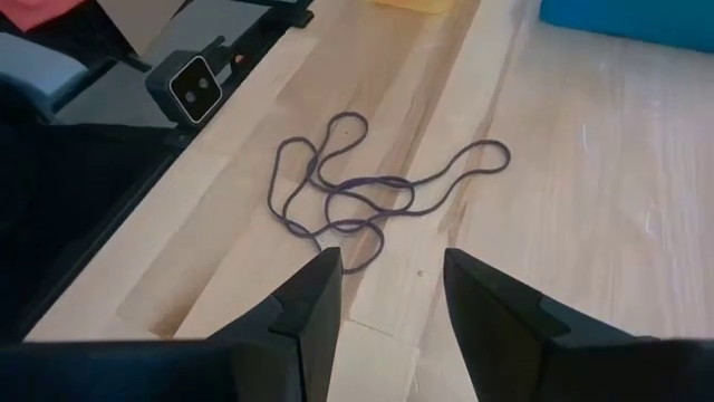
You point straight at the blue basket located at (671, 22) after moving 25.4 cm right and 9.2 cm up.
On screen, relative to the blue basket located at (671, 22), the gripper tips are lower.
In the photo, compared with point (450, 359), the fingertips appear higher.
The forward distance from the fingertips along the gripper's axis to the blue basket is 24.4 cm.
